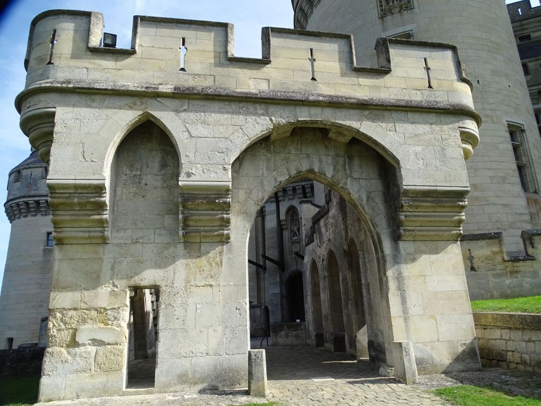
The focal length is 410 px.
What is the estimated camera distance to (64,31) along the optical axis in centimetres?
716

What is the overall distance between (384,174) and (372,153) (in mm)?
499

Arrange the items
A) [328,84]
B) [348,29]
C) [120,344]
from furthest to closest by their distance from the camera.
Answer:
[348,29] → [328,84] → [120,344]

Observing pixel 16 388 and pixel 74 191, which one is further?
pixel 16 388

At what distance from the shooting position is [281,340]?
15.6 meters

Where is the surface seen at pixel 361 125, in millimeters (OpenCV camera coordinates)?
(1706, -1444, 7641)

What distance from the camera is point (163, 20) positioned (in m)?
7.48

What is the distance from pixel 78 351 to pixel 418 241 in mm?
6092

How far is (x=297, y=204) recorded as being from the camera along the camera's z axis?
24453 mm

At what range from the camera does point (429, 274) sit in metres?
7.57

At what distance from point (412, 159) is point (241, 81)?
347 centimetres

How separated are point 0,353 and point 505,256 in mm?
13045

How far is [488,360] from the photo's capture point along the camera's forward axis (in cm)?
775

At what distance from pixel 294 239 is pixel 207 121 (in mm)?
17486

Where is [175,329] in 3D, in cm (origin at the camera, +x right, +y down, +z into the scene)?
(-153, 202, 657)

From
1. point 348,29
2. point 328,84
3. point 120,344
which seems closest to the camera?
point 120,344

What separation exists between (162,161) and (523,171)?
1359 centimetres

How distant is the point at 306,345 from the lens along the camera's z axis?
14.7 meters

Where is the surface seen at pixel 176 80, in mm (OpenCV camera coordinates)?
(-1649, -2149, 7219)

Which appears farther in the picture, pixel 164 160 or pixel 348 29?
pixel 348 29

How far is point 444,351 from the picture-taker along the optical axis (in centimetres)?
726

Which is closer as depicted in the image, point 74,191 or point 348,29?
point 74,191

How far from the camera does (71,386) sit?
6086 millimetres
